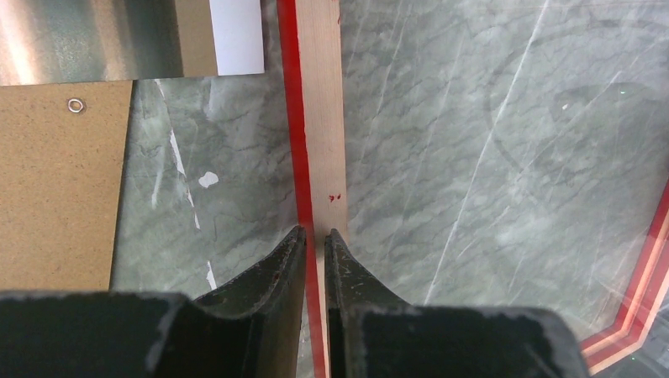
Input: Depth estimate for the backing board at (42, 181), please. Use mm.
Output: 115 millimetres, roughly.
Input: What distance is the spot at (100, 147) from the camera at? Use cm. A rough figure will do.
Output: Estimated at 12 centimetres.
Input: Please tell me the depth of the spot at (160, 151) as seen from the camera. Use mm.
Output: Somewhere near 131 millimetres.
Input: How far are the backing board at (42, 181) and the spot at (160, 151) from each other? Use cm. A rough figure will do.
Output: My estimate is 4 centimetres.
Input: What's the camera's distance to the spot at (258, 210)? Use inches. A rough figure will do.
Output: Around 6 inches.
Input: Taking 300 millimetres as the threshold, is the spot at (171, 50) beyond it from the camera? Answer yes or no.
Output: no
